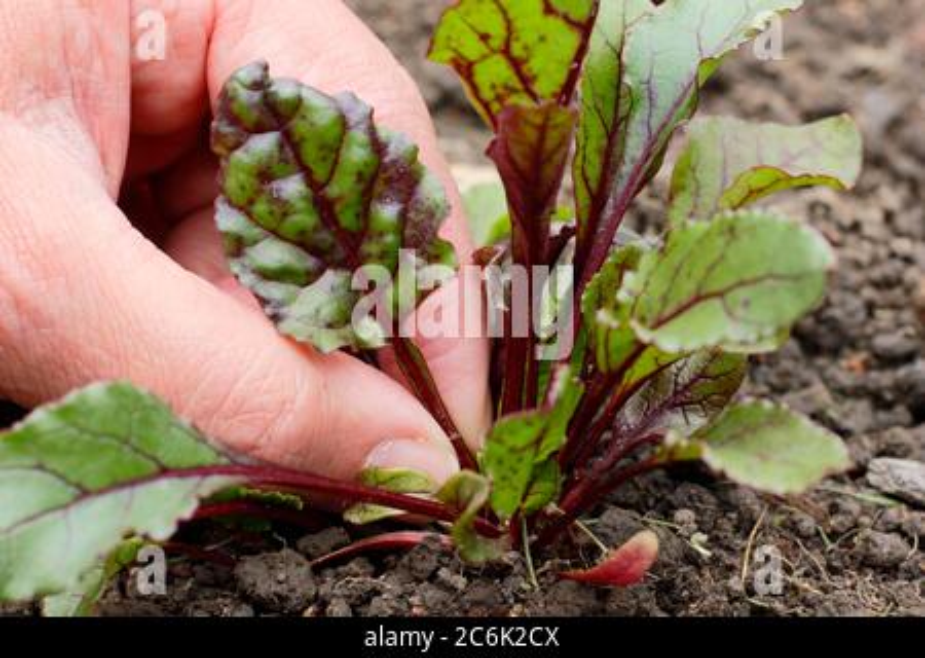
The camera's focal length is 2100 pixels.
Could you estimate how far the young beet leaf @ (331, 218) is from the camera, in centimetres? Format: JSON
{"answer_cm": 30.1}
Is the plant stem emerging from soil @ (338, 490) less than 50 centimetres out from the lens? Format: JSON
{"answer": true}
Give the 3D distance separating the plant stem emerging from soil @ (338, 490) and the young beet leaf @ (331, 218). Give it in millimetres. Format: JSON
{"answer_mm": 39}
